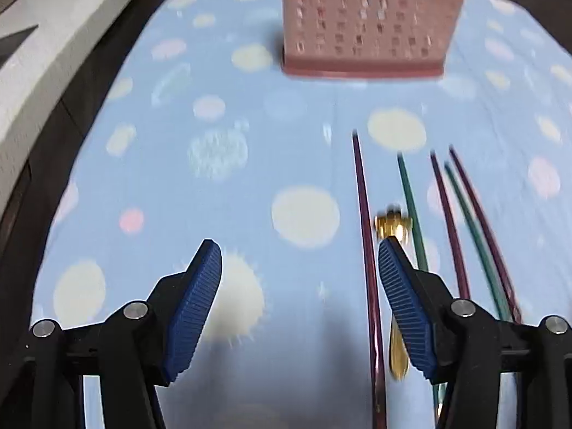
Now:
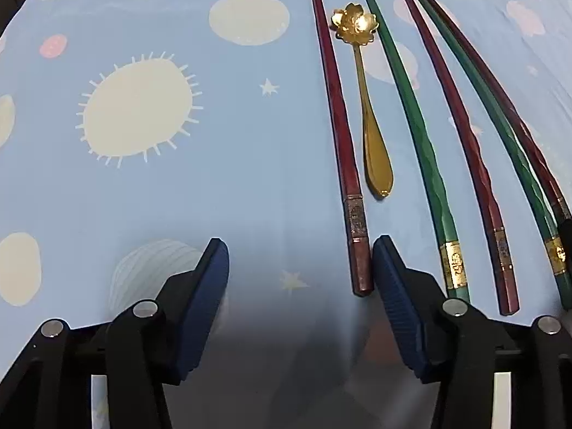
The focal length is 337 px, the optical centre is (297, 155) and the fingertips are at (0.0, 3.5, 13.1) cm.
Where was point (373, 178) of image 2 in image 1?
[394, 365]
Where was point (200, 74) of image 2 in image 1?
[268, 275]
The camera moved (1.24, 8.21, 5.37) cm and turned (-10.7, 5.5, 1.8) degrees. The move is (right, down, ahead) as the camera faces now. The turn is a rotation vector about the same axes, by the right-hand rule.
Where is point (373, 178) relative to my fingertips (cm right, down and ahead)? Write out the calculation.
Match in image 1: (394, 365)
Lens distortion: too large to triangulate
Estimated depth ~ 14.1 cm
Right of the camera = (x - centre x) * depth / focal length = (373 - 297) * 14.1 / 337 = 3.2 cm
Down from the camera = (y - centre y) * depth / focal length = (178 - 155) * 14.1 / 337 = 1.0 cm
Offset = (right, down, depth) - fingertips = (3.2, 1.0, 14.1) - (0.0, 3.5, 13.1) = (3.2, -2.5, 1.0) cm
Is that point where the fingertips would close? no
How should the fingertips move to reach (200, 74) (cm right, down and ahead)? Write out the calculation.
Match in image 1: (268, 275)
Lens distortion: too large to triangulate
Estimated depth ~ 16.7 cm
Right of the camera ~ -5.1 cm
Down from the camera ~ -4.2 cm
Offset = (right, down, depth) - fingertips = (-5.1, -4.2, 16.7) - (0.0, 3.5, 13.1) = (-5.1, -7.7, 3.6) cm
Is that point where the fingertips would close? no
